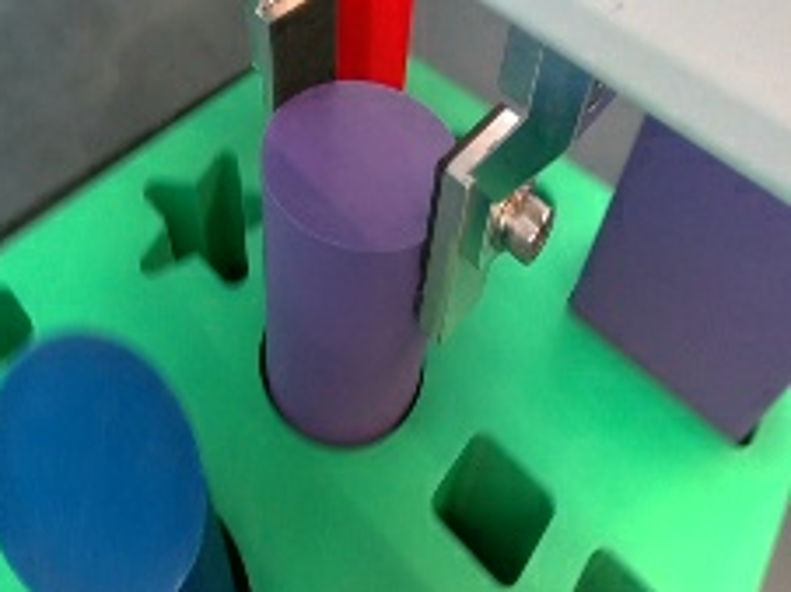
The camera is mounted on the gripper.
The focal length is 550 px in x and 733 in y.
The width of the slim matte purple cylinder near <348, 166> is 3.7 cm.
